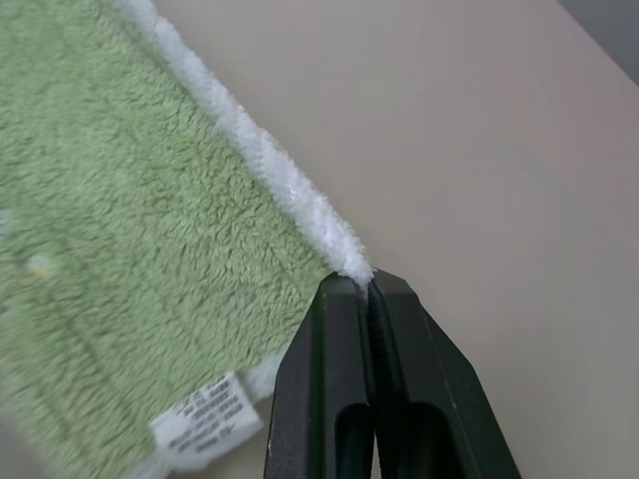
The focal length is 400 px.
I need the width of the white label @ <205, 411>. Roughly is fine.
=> ~16 millimeters
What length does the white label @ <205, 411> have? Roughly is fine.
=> ~25 millimeters
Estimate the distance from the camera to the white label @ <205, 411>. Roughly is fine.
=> ~93 millimeters
